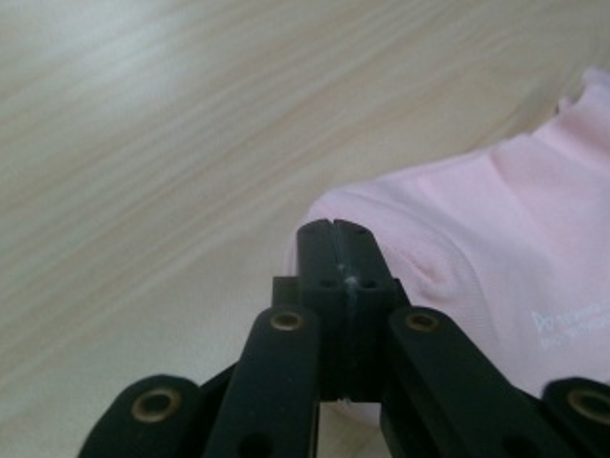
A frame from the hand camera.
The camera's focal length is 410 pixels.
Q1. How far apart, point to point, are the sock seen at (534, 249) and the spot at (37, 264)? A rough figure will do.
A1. 16cm.

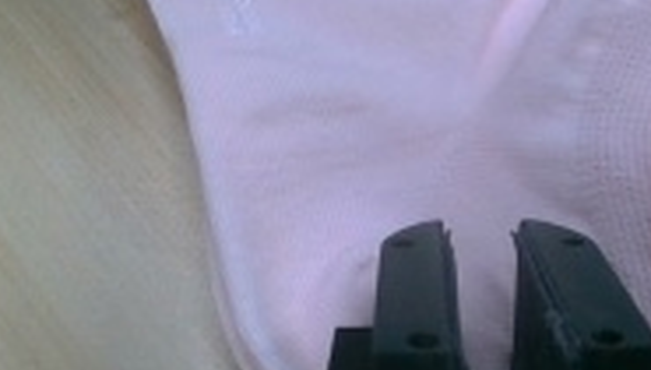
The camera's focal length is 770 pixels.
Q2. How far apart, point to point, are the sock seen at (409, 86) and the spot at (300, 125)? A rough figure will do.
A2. 2cm.

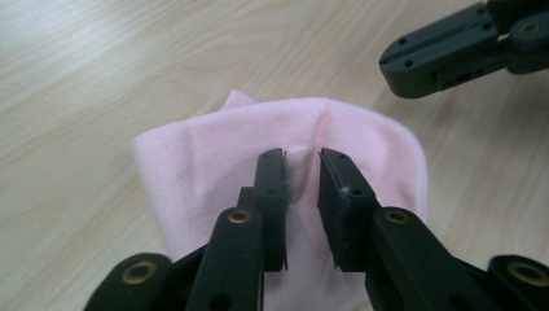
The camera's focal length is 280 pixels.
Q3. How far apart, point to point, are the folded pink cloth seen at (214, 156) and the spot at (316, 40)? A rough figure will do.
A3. 11cm.

